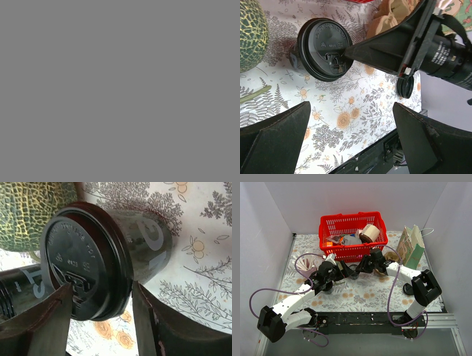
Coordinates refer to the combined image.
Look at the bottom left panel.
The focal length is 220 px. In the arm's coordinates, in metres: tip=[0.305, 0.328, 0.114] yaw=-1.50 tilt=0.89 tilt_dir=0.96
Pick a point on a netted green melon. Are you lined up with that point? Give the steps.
Netted green melon: pixel (19, 198)
Where the gripper would land if lowered straight down: (102, 288)
Error right in the image: about -0.107 m
Error up in the image: about 0.053 m
Image right, in the arm's axes = (cos(yaw), sin(yaw)) = (cos(-1.50), sin(-1.50)) = (0.071, -0.997)
Image up, in the arm's axes = (-sin(yaw), cos(yaw)) = (0.997, 0.071)
Move = error right * image right + error up * image up = -0.107 * (0.071, -0.997) + 0.053 * (0.997, 0.071) = (0.045, 0.110) m
Target = tip + move = (0.305, 0.328) + (0.045, 0.110) = (0.350, 0.438) m
Length of the move = sqrt(0.045^2 + 0.110^2) = 0.119 m
Lined up (within 0.02 m)? 0.119 >= 0.02, so no
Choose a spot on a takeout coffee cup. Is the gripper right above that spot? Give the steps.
Takeout coffee cup: pixel (149, 243)
Where the gripper would land if lowered straight down: (102, 288)
Error right in the image: about 0.004 m
Error up in the image: about 0.022 m
Image right, in the arm's axes = (cos(yaw), sin(yaw)) = (cos(-1.50), sin(-1.50)) = (0.071, -0.997)
Image up, in the arm's axes = (-sin(yaw), cos(yaw)) = (0.997, 0.071)
Move = error right * image right + error up * image up = 0.004 * (0.071, -0.997) + 0.022 * (0.997, 0.071) = (0.022, -0.002) m
Target = tip + move = (0.305, 0.328) + (0.022, -0.002) = (0.327, 0.326) m
Length of the move = sqrt(0.022^2 + (-0.002)^2) = 0.022 m
Lined up (within 0.02 m)? 0.022 >= 0.02, so no
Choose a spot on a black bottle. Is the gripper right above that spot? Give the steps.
Black bottle: pixel (1, 289)
Where the gripper would land if lowered straight down: (102, 288)
Error right in the image: about -0.190 m
Error up in the image: about -0.071 m
Image right, in the arm's axes = (cos(yaw), sin(yaw)) = (cos(-1.50), sin(-1.50)) = (0.071, -0.997)
Image up, in the arm's axes = (-sin(yaw), cos(yaw)) = (0.997, 0.071)
Move = error right * image right + error up * image up = -0.190 * (0.071, -0.997) + (-0.071) * (0.997, 0.071) = (-0.084, 0.184) m
Target = tip + move = (0.305, 0.328) + (-0.084, 0.184) = (0.221, 0.512) m
Length of the move = sqrt((-0.084)^2 + 0.184^2) = 0.202 m
Lined up (within 0.02 m)? 0.202 >= 0.02, so no
